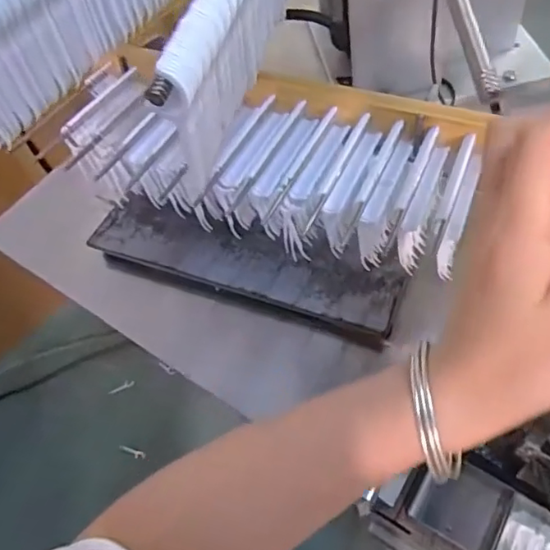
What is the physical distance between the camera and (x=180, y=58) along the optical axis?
0.631 ft

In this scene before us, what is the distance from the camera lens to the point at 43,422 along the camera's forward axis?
1570 mm

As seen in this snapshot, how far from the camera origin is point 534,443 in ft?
3.116

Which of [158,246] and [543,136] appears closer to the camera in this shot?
[543,136]

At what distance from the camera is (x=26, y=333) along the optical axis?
165.9 centimetres

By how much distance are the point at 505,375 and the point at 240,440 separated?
0.148 metres

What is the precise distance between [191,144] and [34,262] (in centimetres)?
41.1

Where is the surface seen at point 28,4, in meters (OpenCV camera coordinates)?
(-0.110, -0.122, 0.248)

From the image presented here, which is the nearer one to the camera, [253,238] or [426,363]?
[426,363]

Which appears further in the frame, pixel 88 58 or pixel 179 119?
pixel 88 58

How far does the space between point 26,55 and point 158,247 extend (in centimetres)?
27.5

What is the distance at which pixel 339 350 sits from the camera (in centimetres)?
46.7

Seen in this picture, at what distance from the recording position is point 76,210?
585mm

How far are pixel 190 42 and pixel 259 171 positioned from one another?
0.213 metres

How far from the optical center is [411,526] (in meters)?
1.024

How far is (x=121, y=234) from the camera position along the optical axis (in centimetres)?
53.8

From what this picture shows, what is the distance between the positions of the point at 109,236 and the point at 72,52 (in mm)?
265

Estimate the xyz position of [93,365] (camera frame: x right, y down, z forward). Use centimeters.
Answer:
(-47.4, 23.3, 155.7)

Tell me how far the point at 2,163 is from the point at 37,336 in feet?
1.657

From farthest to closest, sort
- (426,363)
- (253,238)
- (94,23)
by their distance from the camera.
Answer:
(253,238) → (94,23) → (426,363)

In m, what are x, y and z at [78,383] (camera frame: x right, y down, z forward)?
(-0.512, 0.280, 1.559)

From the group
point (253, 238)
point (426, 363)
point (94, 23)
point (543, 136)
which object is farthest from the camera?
point (253, 238)

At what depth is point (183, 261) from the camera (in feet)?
1.677
